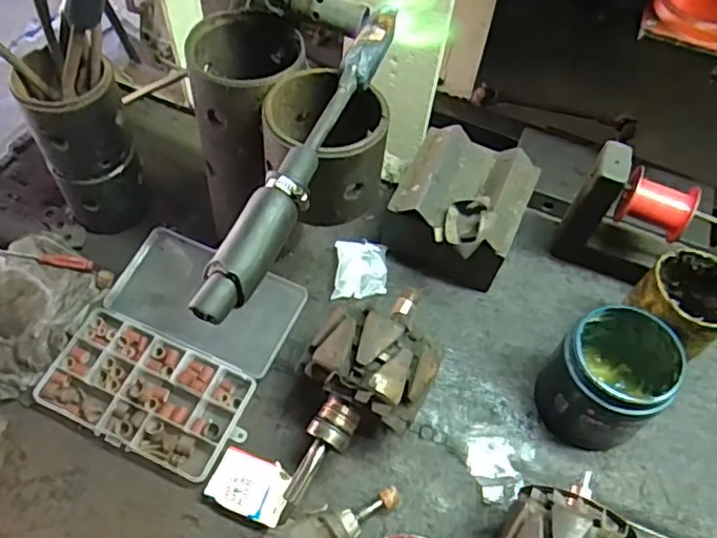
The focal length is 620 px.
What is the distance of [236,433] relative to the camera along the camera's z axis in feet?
1.729

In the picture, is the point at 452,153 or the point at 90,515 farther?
the point at 452,153

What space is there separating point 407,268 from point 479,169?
124 mm

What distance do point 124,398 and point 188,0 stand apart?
0.386 metres

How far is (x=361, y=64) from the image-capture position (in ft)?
1.402

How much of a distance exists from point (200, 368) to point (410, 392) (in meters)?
0.199

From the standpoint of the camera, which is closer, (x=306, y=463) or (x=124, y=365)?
(x=306, y=463)

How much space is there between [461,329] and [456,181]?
0.474 ft

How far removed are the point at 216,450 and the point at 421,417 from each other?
0.180 meters

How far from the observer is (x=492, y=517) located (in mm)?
507

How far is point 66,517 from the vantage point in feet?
1.635

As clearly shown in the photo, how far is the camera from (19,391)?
543 mm

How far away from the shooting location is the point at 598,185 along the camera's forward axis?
549 mm

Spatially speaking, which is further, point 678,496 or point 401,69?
point 401,69

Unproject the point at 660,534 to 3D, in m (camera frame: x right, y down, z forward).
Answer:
(0.252, 0.221, 0.516)

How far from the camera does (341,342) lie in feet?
1.564

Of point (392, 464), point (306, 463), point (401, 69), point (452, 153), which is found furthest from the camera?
point (401, 69)

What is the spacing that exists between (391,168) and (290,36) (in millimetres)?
233

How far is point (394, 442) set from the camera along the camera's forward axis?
21.34 inches

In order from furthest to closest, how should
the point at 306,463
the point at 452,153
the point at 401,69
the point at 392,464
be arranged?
the point at 401,69 > the point at 452,153 > the point at 392,464 > the point at 306,463

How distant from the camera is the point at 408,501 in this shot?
514 mm

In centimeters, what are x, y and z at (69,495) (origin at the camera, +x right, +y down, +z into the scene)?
(-23.7, 18.6, 50.7)

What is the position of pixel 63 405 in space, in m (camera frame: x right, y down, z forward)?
(-0.256, 0.118, 0.536)
